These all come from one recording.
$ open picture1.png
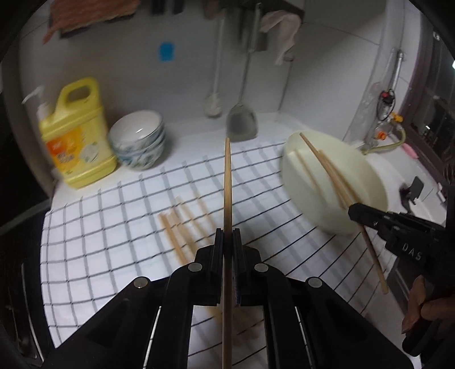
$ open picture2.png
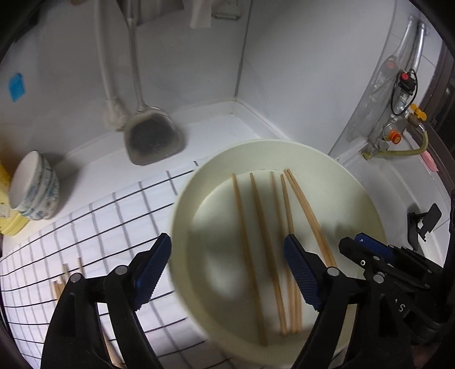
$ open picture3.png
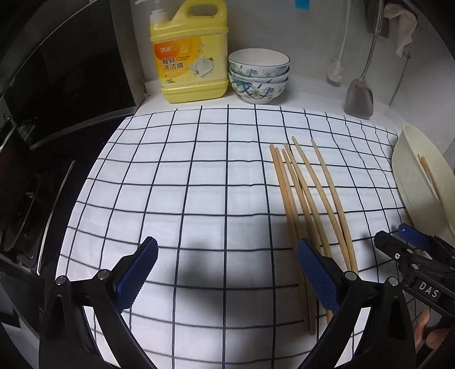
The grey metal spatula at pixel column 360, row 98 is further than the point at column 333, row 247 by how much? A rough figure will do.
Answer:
It's 11 cm farther away.
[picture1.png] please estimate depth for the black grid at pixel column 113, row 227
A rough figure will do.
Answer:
I'd say 25 cm.
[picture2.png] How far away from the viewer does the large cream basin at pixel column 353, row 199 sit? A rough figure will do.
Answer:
I'd estimate 23 cm.
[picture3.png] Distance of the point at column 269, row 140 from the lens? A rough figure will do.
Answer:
It's about 25 cm away.
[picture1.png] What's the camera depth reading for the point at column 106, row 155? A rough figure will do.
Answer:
The camera is 29 cm from the point at column 106, row 155.
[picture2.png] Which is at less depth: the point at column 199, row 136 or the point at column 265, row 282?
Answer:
The point at column 265, row 282 is nearer the lens.
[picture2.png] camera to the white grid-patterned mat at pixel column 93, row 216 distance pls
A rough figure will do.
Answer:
Estimated at 21 cm.
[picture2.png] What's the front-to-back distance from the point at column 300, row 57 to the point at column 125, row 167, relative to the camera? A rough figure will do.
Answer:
8 cm more distance.
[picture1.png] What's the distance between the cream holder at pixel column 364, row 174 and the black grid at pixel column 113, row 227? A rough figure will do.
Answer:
60 cm or so.
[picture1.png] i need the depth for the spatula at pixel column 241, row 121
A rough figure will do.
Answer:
Around 42 cm.
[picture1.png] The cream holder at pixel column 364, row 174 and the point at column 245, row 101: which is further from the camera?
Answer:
It's the point at column 245, row 101.
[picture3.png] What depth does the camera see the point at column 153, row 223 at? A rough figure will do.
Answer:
18 cm from the camera.
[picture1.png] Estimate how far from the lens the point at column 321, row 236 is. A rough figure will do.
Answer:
It's roughly 29 cm from the lens.
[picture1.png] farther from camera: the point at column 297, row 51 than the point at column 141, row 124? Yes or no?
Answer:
Yes.
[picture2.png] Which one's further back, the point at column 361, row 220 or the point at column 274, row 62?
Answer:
The point at column 274, row 62 is further.
